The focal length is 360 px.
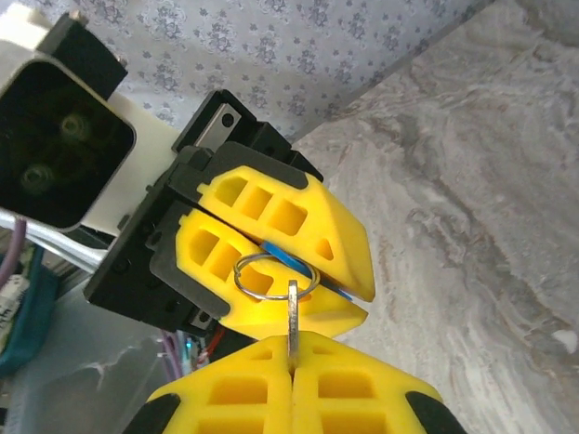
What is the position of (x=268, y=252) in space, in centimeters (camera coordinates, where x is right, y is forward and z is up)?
(-0.6, 10.9, -1.1)

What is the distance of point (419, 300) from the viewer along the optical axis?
0.430 metres

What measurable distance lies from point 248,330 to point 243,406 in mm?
46

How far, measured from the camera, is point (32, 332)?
27.10 inches

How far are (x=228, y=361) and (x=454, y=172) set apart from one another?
0.508 m

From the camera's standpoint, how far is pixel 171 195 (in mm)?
139

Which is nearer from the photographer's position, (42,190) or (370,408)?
(370,408)

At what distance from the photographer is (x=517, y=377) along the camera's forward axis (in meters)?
0.345

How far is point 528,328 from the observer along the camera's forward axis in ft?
1.191

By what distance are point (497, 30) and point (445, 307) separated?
0.529 m

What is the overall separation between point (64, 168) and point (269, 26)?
61.6cm

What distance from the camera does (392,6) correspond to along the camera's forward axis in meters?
0.690

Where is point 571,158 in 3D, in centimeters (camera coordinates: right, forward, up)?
(34.7, 44.4, 7.2)

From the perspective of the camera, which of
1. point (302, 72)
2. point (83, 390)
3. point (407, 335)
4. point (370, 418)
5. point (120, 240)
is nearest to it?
point (370, 418)

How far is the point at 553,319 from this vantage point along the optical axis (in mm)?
358

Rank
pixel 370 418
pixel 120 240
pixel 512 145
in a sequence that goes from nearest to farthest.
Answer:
pixel 370 418
pixel 120 240
pixel 512 145

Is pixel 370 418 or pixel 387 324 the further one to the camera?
pixel 387 324

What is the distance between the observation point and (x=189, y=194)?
128mm

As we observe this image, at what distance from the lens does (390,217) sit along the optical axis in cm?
51.8

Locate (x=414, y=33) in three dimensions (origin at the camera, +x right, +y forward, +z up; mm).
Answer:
(259, 743, 378)

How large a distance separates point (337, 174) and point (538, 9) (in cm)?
45.1

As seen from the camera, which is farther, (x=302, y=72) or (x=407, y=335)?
(x=302, y=72)

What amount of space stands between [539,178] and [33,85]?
518 mm
